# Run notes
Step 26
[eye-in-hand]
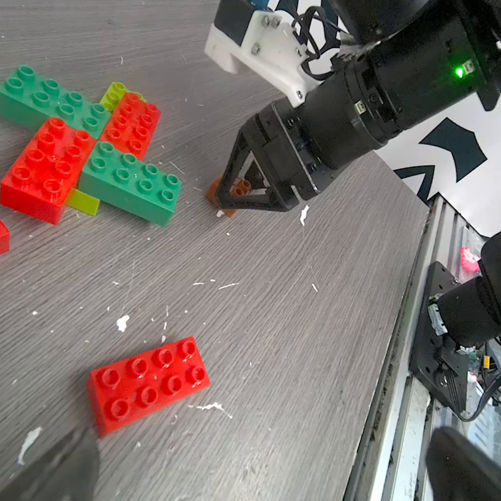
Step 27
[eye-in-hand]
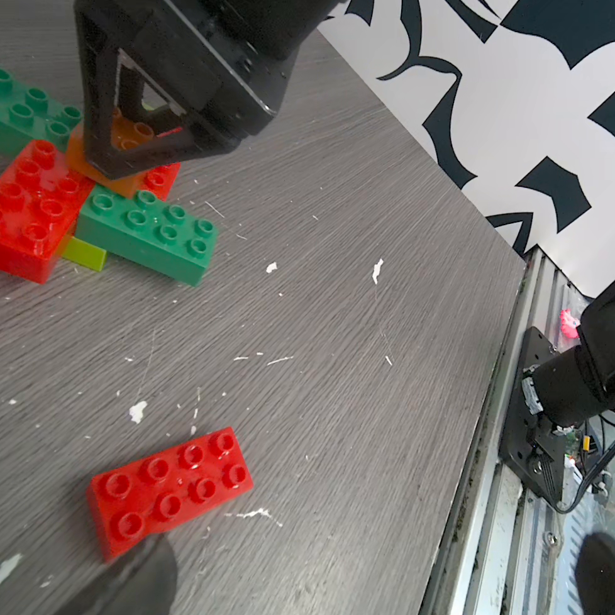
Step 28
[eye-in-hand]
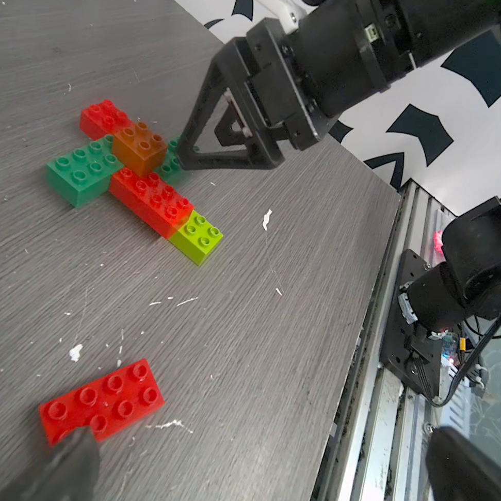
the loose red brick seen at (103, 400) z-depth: 207 mm
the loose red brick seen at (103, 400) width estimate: 32 mm
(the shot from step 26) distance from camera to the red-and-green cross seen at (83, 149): 237 mm
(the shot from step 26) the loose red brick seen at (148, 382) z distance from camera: 199 mm
